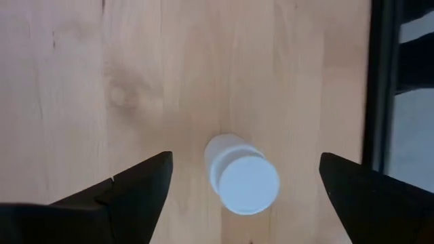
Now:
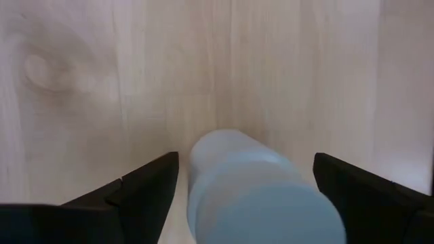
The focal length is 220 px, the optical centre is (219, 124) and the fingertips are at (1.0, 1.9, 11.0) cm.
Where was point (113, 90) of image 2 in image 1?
[160, 108]
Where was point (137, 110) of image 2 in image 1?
[174, 121]
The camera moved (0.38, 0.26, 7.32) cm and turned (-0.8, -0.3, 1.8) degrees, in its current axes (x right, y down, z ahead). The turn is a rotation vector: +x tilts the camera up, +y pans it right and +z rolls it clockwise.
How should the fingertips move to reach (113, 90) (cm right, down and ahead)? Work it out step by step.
Same point in image 1: (160, 108)
Lens distortion: small
With the camera's turn undone = (160, 108) rotated by (0.8, 0.3, -1.8) degrees = (161, 107)
Parallax in x = 161 - 113 = 48 px
Pixels from centre = 161 - 219 = -58 px
Depth = (focal length · move right - pixels from centre · move ahead) / parallax = (220 · 0.38 - (-58) · 7.32) / 48 = (83.6 - (-424.56)) / 48 = 508.16 / 48 = 10.6 cm
Right of the camera = (x - centre x) · depth / focal length = (113 - 219) · 10.6 / 220 = -5.1 cm
Down from the camera = (y - centre y) · depth / focal length = (90 - 124) · 10.6 / 220 = -1.6 cm
Offset = (right, down, depth) - fingertips = (-5.1, -1.6, 10.6) - (1.0, 1.9, 11.0) = (-6.1, -3.5, -0.4) cm
Would the fingertips close on that exact spot? no
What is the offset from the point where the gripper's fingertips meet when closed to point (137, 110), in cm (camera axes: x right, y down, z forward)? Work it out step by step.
Same point in image 1: (174, 121)
Lens distortion: small
With the camera's turn undone = (174, 121) rotated by (0.8, 0.3, -1.8) degrees = (175, 119)
Parallax in x = 175 - 137 = 38 px
Pixels from centre = 175 - 219 = -44 px
Depth = (focal length · move right - pixels from centre · move ahead) / parallax = (220 · 0.38 - (-44) · 7.32) / 38 = (83.6 - (-322.08)) / 38 = 405.68 / 38 = 10.7 cm
Right of the camera = (x - centre x) · depth / focal length = (137 - 219) · 10.7 / 220 = -4.0 cm
Down from the camera = (y - centre y) · depth / focal length = (110 - 124) · 10.7 / 220 = -0.7 cm
Offset = (right, down, depth) - fingertips = (-4.0, -0.7, 10.7) - (1.0, 1.9, 11.0) = (-5.0, -2.6, -0.3) cm
Would the fingertips close on that exact spot? no
